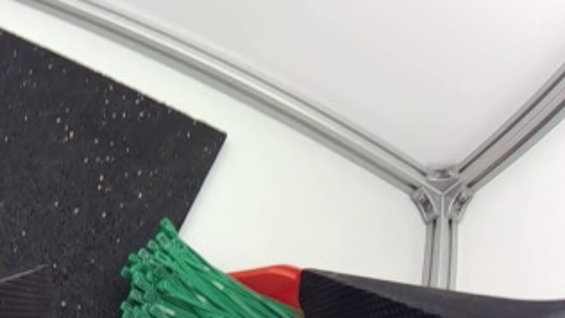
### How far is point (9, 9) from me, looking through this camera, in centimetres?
Roughly 52.7 cm.

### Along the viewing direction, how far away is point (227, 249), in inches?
The camera is 18.4 in from point (227, 249).

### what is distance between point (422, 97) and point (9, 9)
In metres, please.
They're about 0.668 m apart.

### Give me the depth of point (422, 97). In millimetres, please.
Looks like 579 mm.

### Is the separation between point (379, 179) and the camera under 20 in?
No.

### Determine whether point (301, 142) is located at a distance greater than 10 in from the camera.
Yes.

